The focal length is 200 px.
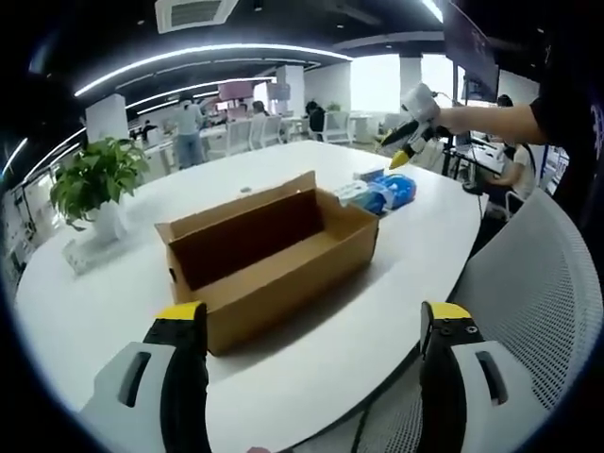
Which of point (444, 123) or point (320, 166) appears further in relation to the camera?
point (320, 166)

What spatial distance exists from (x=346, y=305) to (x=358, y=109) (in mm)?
6050

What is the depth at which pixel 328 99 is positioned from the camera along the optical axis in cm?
574.2

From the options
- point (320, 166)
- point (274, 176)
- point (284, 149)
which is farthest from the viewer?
point (284, 149)

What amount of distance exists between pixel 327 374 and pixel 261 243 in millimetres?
240

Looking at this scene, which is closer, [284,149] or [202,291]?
[202,291]

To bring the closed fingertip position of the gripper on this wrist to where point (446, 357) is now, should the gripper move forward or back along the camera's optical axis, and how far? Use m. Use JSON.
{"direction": "back", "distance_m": 0.074}

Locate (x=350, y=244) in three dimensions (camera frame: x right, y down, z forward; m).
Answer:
(0.052, 0.033, 0.258)

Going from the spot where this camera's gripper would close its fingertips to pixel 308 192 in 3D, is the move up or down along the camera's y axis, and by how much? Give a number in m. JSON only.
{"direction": "up", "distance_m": 0.103}

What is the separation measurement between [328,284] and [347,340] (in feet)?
0.274

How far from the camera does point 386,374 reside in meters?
0.168

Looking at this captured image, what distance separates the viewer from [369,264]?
32.7cm

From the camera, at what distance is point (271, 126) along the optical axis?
2.758 meters

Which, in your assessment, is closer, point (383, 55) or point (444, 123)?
point (444, 123)

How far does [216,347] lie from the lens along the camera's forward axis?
0.594 ft

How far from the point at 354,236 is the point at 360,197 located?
172 mm

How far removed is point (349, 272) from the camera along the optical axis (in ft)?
0.959

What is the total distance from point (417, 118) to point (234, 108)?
11.605ft

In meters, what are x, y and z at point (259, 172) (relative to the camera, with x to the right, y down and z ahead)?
(-0.206, -0.189, 0.765)

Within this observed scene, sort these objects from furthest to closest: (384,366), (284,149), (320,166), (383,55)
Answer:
(383,55) → (284,149) → (320,166) → (384,366)

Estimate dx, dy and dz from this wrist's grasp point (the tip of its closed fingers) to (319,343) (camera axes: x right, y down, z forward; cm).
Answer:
(1.4, 10.3, 9.0)

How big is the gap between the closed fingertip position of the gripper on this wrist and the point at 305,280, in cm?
10.6

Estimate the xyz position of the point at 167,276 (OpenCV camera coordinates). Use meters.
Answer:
(-0.275, 0.108, 0.301)

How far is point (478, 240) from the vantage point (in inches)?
15.26

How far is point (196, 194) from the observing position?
614 millimetres

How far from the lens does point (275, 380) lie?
0.170 m

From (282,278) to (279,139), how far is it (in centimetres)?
318.8
